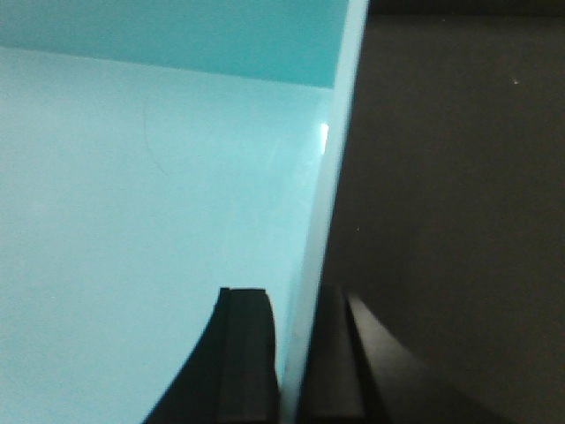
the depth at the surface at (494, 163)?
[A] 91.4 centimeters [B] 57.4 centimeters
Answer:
[B]
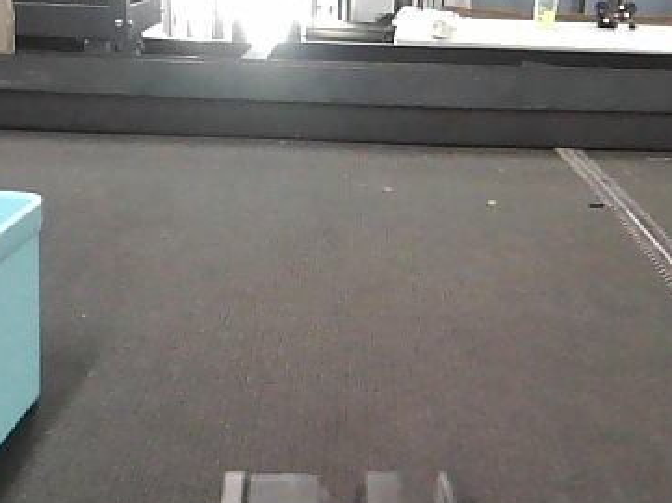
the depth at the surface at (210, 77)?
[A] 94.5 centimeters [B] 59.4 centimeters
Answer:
[A]
